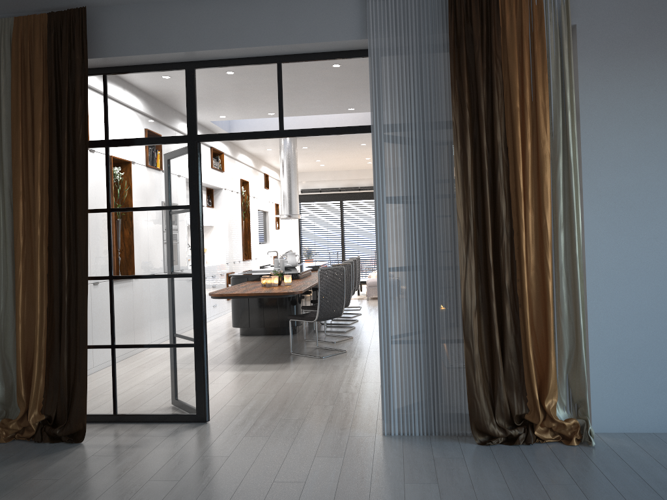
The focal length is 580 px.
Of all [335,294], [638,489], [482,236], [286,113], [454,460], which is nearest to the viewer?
[638,489]

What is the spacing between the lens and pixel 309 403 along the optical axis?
4.72m

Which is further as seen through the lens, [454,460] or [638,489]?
[454,460]

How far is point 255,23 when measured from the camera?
4.06m

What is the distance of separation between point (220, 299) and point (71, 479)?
24.1ft

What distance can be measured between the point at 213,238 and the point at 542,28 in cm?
830

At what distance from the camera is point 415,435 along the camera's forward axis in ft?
12.7

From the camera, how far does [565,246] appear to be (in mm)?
3750

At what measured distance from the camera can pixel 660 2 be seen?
12.4ft

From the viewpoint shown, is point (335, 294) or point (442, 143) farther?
point (335, 294)

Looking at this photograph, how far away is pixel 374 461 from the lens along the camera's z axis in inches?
136

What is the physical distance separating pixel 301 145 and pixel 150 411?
849 centimetres

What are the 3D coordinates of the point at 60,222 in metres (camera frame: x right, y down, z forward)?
(-1.94, -0.08, 4.11)

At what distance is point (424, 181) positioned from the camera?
3877 mm

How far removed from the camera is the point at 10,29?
4230mm

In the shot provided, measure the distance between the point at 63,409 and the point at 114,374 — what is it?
0.45m

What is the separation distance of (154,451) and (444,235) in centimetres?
237

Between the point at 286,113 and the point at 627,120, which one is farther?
the point at 286,113

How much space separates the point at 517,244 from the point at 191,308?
2385mm

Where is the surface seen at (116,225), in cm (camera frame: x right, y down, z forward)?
(-165, -7, 439)

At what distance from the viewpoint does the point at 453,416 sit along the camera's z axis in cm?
386

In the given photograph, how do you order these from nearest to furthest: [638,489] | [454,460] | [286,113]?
[638,489] → [454,460] → [286,113]

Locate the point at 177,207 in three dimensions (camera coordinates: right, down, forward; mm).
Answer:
(-1170, -207, 4332)
